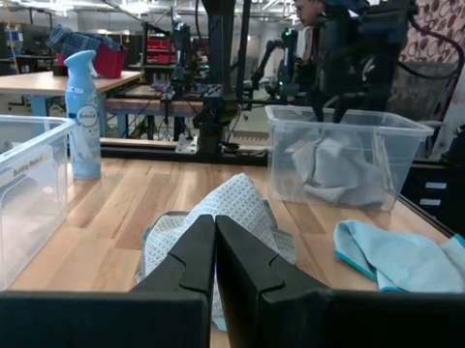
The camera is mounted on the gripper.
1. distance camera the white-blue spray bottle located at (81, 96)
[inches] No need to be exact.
Roughly 23 in from the viewpoint.
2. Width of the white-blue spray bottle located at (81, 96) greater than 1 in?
Yes.
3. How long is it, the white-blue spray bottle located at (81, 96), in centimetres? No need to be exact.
I'd guess 24 cm.
